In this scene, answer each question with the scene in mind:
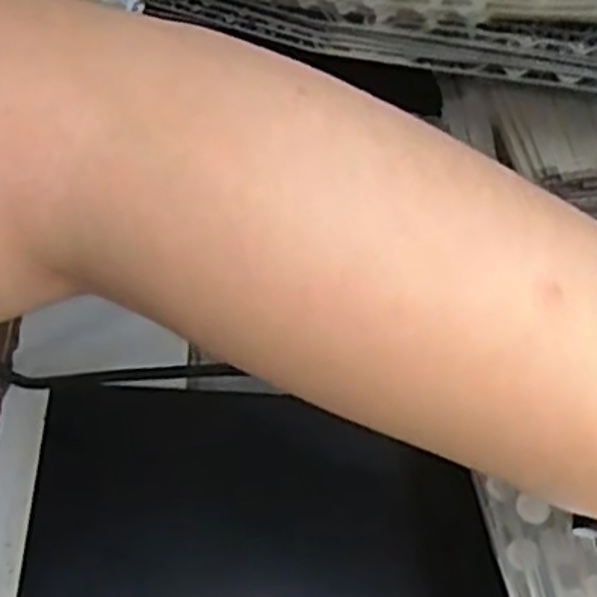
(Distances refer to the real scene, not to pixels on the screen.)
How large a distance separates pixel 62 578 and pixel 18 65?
22.8cm

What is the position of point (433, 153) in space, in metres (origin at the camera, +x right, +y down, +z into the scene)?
(0.033, -0.037, 0.218)

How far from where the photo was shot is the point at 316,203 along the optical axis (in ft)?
0.651

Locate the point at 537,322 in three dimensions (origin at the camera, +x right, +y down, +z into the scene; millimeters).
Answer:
(54, 5, 207)

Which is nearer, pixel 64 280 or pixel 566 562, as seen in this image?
pixel 64 280

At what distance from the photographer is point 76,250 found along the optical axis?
203 mm

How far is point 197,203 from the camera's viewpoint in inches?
7.76

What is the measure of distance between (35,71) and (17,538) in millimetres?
226

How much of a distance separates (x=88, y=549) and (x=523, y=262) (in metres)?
0.227

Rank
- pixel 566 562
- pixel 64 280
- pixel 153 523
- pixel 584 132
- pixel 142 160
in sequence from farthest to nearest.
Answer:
pixel 584 132
pixel 153 523
pixel 566 562
pixel 64 280
pixel 142 160

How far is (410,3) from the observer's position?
399 mm

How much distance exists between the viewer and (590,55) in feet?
1.345

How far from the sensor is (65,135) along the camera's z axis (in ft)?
0.620

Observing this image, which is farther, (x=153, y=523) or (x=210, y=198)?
(x=153, y=523)

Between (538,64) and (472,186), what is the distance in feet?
0.721

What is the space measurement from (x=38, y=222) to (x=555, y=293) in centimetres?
12.1

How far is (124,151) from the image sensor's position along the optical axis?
0.193 meters

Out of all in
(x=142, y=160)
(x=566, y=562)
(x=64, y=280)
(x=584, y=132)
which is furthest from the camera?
(x=584, y=132)

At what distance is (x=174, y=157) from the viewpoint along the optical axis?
0.642 ft

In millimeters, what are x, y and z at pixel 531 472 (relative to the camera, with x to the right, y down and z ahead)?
(59, 43, 233)

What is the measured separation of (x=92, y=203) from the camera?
19.4 centimetres
